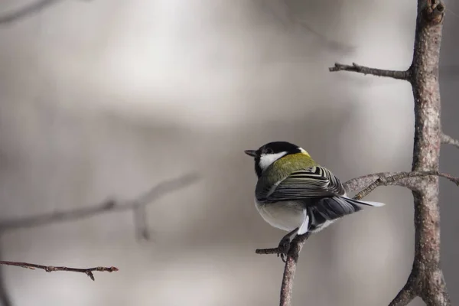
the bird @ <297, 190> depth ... 60.2 cm
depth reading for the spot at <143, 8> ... 81.0 cm
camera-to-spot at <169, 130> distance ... 82.7 cm
